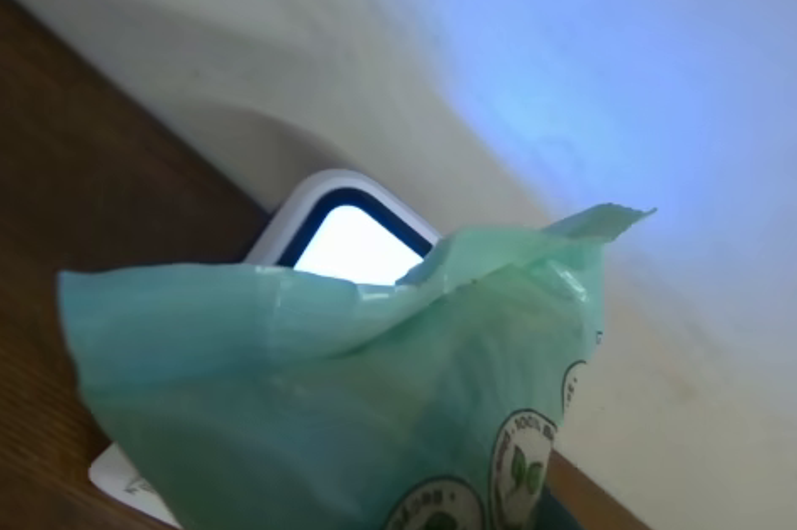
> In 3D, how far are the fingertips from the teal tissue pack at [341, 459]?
0.035 m
